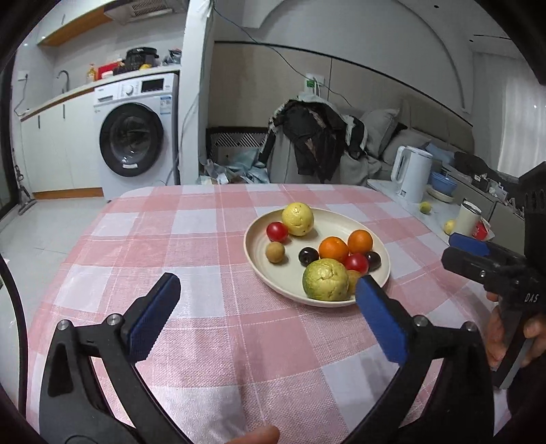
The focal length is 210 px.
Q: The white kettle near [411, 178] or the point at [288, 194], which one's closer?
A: The point at [288, 194]
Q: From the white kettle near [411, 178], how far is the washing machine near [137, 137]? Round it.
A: ~1.62 meters
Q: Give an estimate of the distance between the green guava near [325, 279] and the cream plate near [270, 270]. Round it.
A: ~0.08 meters
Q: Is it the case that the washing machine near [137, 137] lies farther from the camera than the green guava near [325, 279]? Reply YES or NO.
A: YES
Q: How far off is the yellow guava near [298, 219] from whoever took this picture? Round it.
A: ~0.29 meters
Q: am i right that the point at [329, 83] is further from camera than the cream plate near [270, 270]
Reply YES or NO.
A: YES
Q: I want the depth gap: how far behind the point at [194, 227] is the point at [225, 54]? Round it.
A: ~1.01 meters
